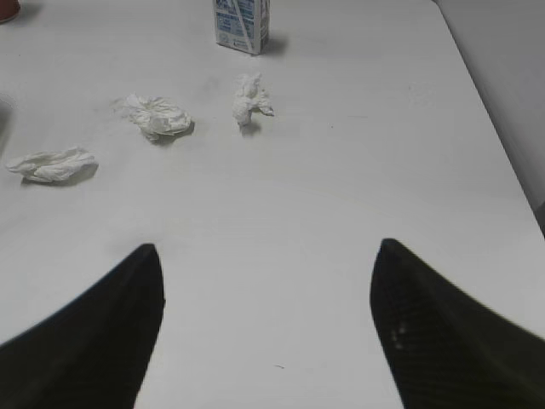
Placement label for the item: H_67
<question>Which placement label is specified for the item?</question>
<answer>The label is H_67.</answer>
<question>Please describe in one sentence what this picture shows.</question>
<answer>The picture shows a white tabletop with three crumpled white pieces of tissue-like material, a partly visible blue-and-white carton at the top edge, and two dark gripper fingers in the foreground.</answer>
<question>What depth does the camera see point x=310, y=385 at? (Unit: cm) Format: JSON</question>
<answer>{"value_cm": 29.6}</answer>
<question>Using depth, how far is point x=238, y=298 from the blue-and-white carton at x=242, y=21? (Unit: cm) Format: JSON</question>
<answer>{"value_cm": 34.0}</answer>
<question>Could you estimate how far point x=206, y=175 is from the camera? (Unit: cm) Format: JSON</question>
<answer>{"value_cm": 41.4}</answer>
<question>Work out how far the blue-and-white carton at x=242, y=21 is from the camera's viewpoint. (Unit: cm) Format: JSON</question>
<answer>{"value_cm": 51.0}</answer>
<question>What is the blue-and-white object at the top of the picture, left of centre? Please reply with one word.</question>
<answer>Carton</answer>
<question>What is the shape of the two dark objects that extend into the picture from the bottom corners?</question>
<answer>They are elongated and taper to rounded tips.</answer>
